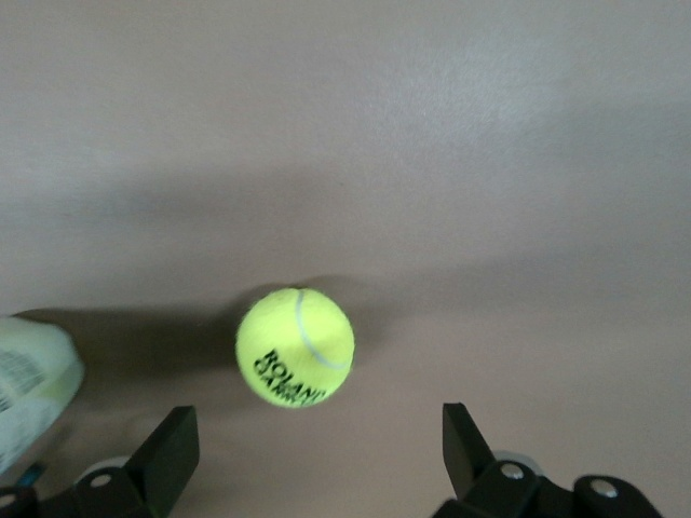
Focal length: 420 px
Can you tell how far point (574,187) is from the camera?
(a) 44 centimetres
(b) 27 centimetres
(b)
Where along the depth axis is point (585,67), counting from the camera?
(a) 178 centimetres
(b) 48 centimetres
(c) 93 centimetres
(d) 25 centimetres
(d)
What's the camera depth reading for point (488,431)?
(a) 66 centimetres
(b) 303 centimetres
(c) 31 centimetres
(d) 142 centimetres
(c)
Compute the depth of point (435,78) in camera coordinates.
(a) 25 centimetres
(b) 12 centimetres
(a)
How far off is point (462,128) from point (133,148)?
(a) 73 centimetres
(b) 20 centimetres
(c) 47 centimetres
(d) 31 centimetres
(b)
How far apart, point to point, are point (435,78) and point (574,187)?
(a) 11 centimetres
(b) 19 centimetres
(a)
how far away is point (667,458) from the camera in this shot
(a) 22 centimetres
(b) 33 centimetres
(b)
Next, the distance between point (585,67) and point (667,458).
(a) 30 centimetres
(b) 14 centimetres
(c) 20 centimetres
(a)
